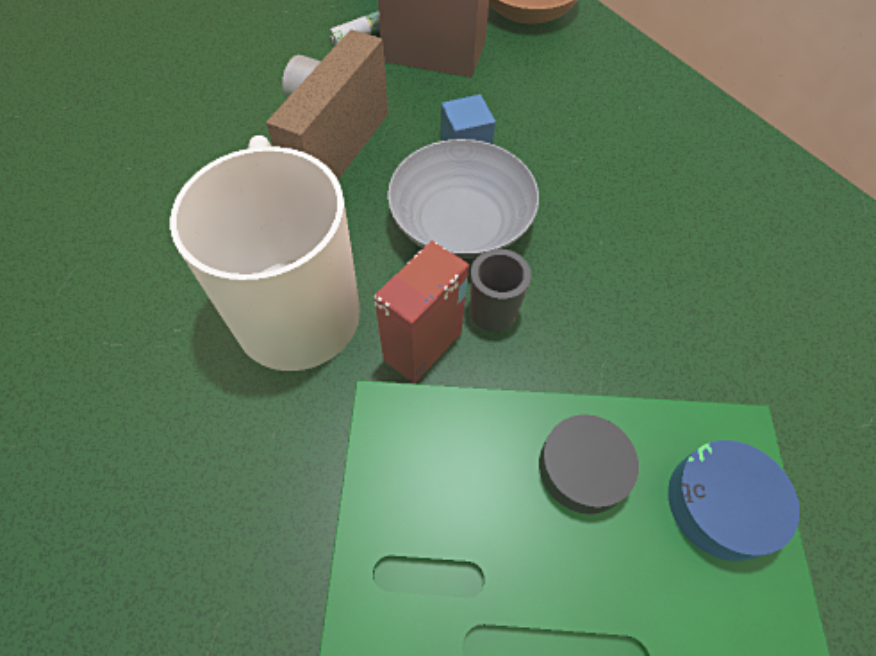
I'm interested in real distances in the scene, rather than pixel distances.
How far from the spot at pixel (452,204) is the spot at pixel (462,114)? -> ~6.2 centimetres
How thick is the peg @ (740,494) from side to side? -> ~4.0 centimetres
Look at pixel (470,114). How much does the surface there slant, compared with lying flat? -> ~0°
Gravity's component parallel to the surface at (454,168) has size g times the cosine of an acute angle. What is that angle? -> ~45°
